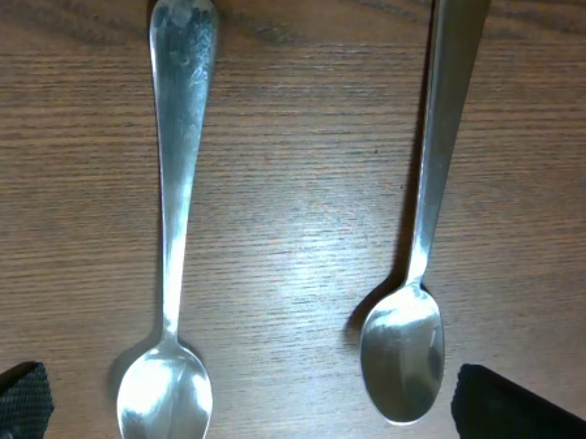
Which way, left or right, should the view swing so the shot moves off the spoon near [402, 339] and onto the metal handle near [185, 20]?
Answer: Left
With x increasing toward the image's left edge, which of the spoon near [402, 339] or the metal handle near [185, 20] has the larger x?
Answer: The metal handle
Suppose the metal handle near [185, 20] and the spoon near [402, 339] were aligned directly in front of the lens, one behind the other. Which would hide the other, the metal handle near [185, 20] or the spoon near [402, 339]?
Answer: The metal handle
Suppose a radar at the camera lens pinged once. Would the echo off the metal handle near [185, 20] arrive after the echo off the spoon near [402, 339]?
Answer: No
